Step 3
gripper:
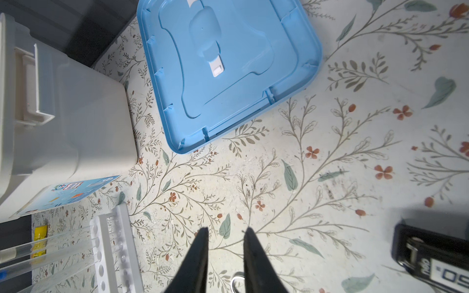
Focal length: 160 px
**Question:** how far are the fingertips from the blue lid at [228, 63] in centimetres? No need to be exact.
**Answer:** 21

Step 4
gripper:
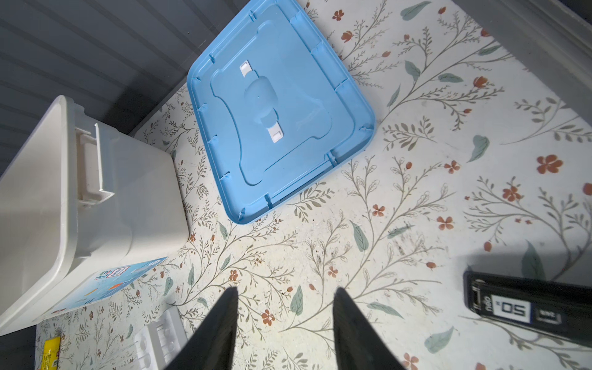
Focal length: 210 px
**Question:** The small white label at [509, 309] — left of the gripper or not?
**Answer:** no

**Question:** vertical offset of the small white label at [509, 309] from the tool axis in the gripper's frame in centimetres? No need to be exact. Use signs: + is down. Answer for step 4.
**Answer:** 6

